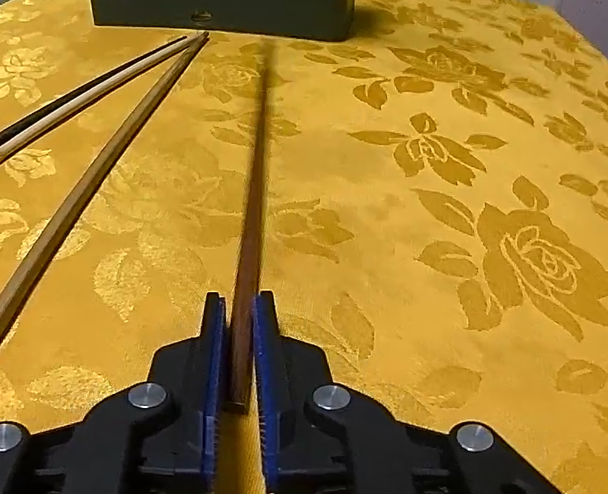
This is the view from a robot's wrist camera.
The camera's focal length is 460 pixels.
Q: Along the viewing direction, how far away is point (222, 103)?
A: 22.7cm
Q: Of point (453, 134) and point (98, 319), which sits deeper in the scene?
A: Point (453, 134)
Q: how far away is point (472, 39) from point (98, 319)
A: 34.2cm
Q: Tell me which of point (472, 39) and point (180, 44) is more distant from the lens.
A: Point (472, 39)
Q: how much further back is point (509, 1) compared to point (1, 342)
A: 34.2cm
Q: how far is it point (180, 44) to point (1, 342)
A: 23.5cm
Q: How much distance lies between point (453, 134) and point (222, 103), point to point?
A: 12.0cm
